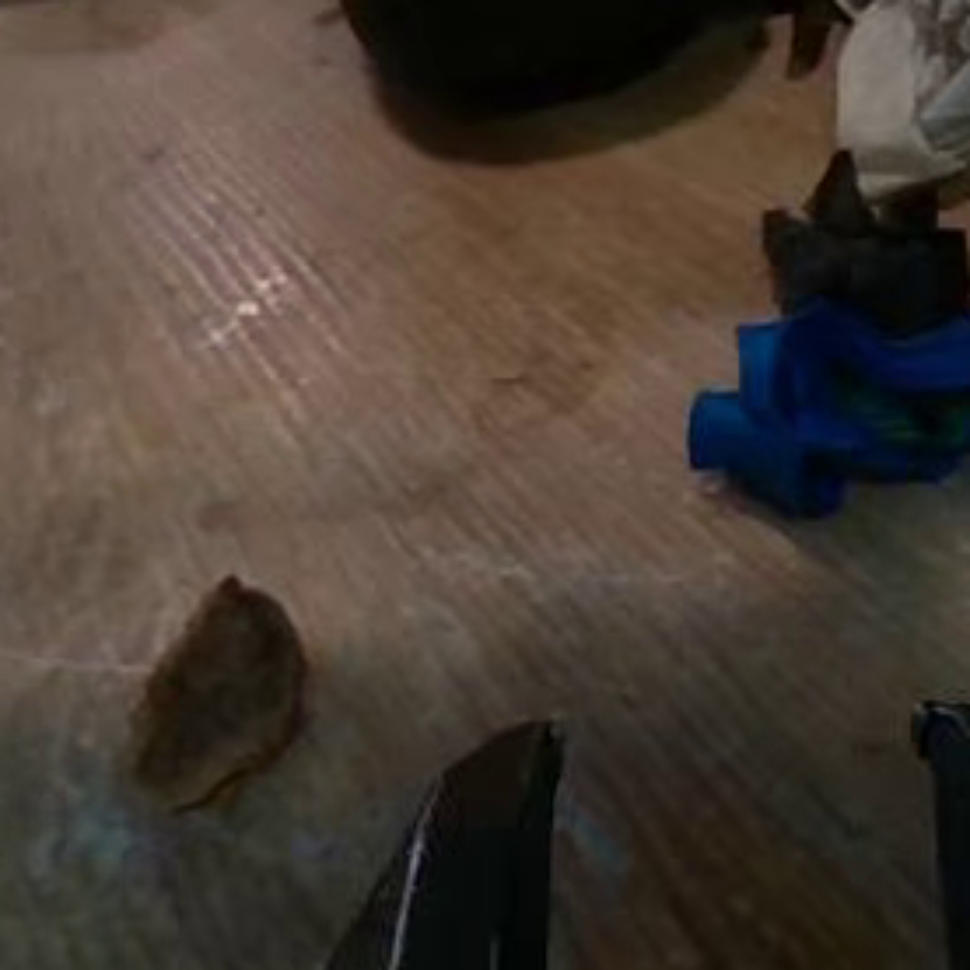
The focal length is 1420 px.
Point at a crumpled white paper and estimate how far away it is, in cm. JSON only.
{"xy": [947, 22], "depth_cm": 18.9}
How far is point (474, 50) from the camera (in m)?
0.244
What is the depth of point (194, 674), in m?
0.161
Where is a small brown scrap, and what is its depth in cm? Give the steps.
Location: (225, 688)
Endpoints: (154, 796), (287, 615)
Size in the image = √((287 − 154)² + (796 − 615)²) = 225 px
Real size ≈ 2.5 cm
Distance = focal length × real size ÷ size in the image = 1420 × 2.5 ÷ 225 = 15.8 cm
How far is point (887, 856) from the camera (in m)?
0.132
